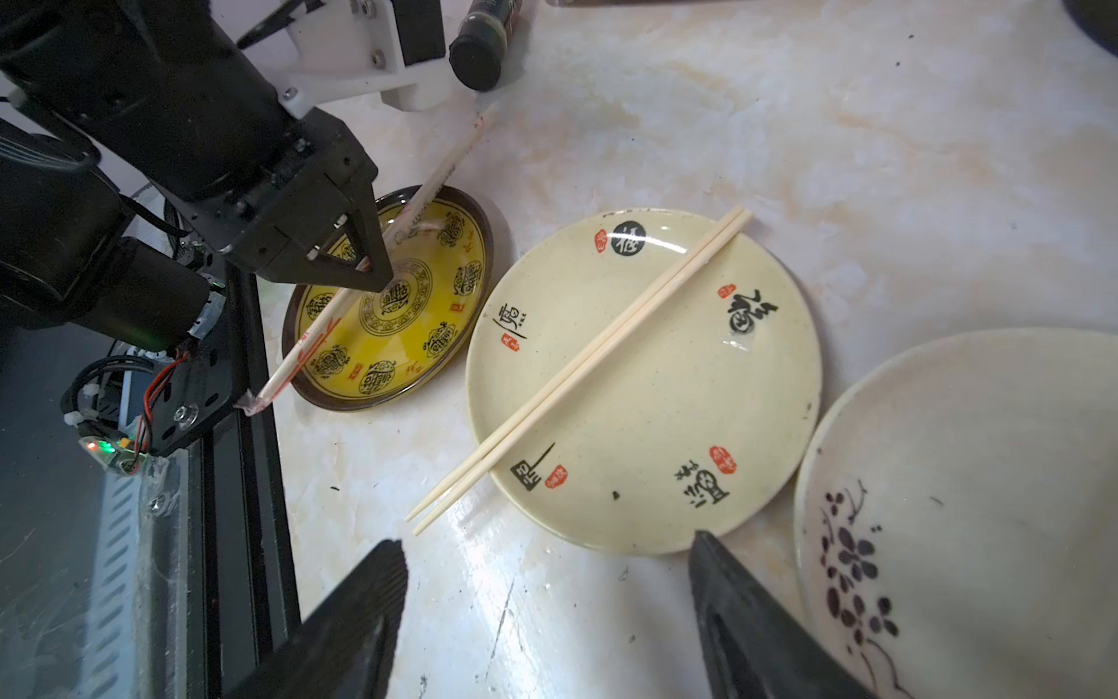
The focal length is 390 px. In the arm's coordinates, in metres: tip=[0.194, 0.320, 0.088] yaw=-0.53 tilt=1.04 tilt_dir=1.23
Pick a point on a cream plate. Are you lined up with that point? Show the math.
Cream plate: pixel (665, 453)
Spot straight below the gripper: (604, 572)
Gap right in the picture ≈ 0.030 m
Gap up in the picture ≈ 0.041 m
Picture right, in the arm's axes = (cos(yaw), sin(yaw)) = (cos(-0.53), sin(-0.53)) = (0.863, -0.506)
Picture up, in the arm's axes = (-sin(yaw), cos(yaw)) = (0.506, 0.863)
Move = gap right × picture right + gap up × picture up = 0.030 × (0.863, -0.506) + 0.041 × (0.506, 0.863) = (0.047, 0.020) m
New position = tip + move = (0.194, 0.320) + (0.047, 0.020) = (0.241, 0.340) m
Length of the move = √(0.047² + 0.020²) = 0.051 m
Lined up (within 0.02 m)? 0.051 ≥ 0.02, so no
